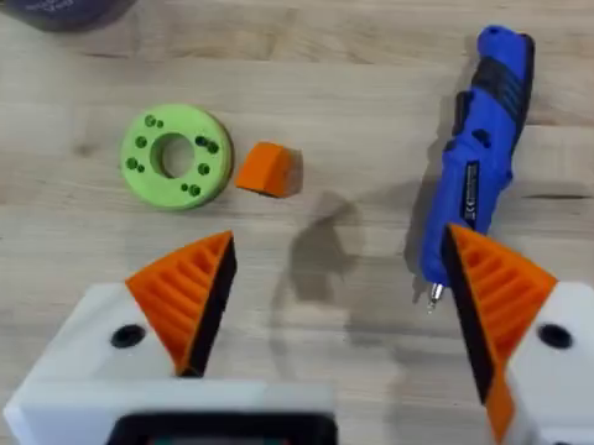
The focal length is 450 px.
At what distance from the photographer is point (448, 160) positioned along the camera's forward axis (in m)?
0.336

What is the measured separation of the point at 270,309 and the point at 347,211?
106mm

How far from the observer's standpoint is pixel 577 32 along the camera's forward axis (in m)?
0.355

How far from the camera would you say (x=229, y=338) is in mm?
393

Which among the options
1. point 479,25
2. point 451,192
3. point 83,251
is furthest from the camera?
point 83,251

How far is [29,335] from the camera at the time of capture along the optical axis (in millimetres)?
417

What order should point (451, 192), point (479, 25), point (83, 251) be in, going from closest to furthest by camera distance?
1. point (451, 192)
2. point (479, 25)
3. point (83, 251)

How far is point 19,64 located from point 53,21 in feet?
0.182

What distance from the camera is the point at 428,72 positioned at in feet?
1.216

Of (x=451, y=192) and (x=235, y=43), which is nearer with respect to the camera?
(x=451, y=192)

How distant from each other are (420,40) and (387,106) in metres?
0.062

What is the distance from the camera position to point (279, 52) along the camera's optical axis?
0.388 meters

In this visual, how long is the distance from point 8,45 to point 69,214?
162 millimetres

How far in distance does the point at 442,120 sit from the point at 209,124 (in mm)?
192

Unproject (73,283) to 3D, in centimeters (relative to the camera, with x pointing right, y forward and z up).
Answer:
(-19.5, 41.2, -5.4)

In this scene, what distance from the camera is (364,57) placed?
378 mm

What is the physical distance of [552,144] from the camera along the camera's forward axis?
0.357 meters

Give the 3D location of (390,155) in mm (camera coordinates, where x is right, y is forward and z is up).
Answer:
(79, 375, 57)

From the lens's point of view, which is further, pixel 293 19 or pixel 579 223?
pixel 293 19

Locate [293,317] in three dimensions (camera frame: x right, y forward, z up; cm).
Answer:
(-0.2, 38.6, -8.0)

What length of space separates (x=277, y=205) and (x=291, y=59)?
0.125 metres

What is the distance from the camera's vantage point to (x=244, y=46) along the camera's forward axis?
39.1 centimetres

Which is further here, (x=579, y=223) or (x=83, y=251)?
(x=83, y=251)
